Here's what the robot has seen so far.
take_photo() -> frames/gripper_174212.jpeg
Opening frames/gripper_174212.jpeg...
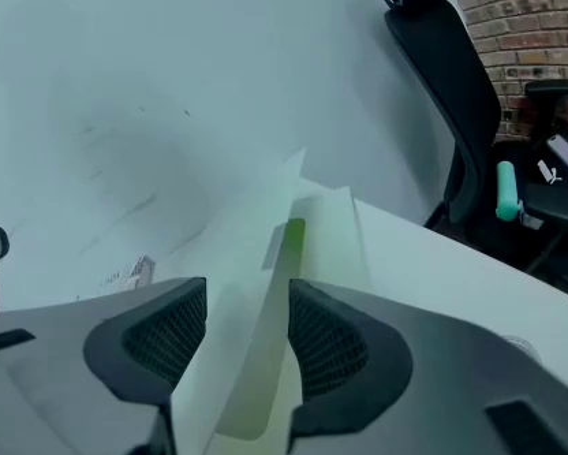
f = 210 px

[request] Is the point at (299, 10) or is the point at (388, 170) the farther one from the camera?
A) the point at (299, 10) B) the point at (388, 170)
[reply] B
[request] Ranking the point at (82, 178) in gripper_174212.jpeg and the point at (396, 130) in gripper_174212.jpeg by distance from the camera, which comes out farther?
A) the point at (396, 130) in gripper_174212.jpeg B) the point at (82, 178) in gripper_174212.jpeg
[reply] A
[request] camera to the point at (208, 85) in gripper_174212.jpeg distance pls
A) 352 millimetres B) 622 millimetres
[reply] A
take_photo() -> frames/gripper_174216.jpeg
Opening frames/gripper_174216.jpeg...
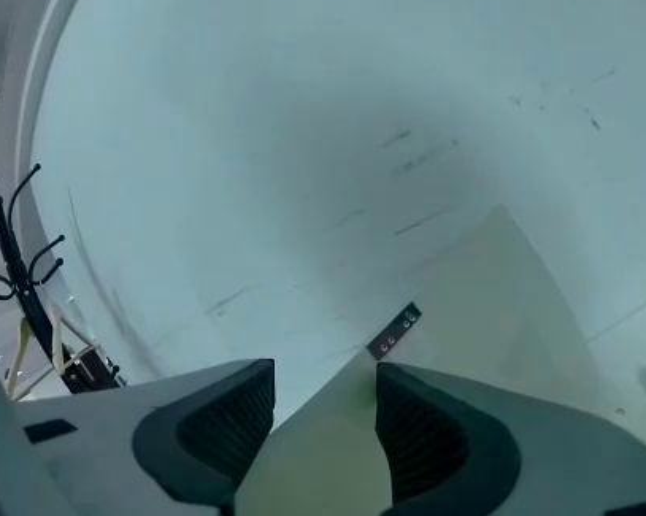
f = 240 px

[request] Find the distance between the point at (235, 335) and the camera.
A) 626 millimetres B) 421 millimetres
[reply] B
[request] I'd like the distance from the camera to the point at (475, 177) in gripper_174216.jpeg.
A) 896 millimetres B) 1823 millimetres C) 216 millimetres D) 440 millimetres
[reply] C
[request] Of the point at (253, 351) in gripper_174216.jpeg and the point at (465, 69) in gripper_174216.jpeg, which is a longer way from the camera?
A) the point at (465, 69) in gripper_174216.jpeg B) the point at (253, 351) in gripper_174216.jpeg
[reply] B
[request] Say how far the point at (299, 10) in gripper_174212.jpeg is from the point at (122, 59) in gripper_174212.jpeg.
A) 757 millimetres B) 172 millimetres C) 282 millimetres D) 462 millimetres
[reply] D
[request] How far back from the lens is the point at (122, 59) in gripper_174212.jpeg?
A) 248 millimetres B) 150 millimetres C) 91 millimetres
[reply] A
